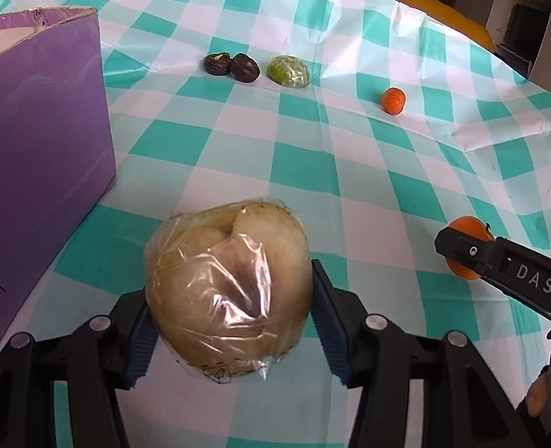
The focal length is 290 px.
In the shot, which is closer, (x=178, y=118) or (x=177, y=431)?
(x=177, y=431)

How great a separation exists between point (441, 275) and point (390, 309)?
6.3 centimetres

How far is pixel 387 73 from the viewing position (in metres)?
0.395

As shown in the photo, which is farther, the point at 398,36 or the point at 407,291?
the point at 398,36

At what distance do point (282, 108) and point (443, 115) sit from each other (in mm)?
278

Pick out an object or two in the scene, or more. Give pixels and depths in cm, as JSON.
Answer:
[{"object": "green wrapped fruit", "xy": [288, 73], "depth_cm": 33.9}, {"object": "small orange", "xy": [393, 100], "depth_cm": 35.3}, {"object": "teal-and-white checked tablecloth", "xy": [335, 178], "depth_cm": 24.0}]

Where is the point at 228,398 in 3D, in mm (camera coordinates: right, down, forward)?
(-19, 82, 117)

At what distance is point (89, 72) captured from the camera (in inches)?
4.35

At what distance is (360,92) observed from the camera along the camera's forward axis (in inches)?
15.35

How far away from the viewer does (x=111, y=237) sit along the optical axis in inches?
6.07

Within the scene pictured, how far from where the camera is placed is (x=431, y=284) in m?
0.188

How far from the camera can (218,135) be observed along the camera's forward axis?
24.4 cm

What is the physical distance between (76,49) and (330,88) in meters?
0.356

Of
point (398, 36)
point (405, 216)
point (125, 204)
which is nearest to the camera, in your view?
point (125, 204)

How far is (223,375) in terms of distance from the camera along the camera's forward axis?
8.4cm

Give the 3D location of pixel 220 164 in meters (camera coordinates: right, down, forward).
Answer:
(-0.042, -0.046, 0.219)

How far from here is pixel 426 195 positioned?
259mm

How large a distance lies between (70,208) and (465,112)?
530mm
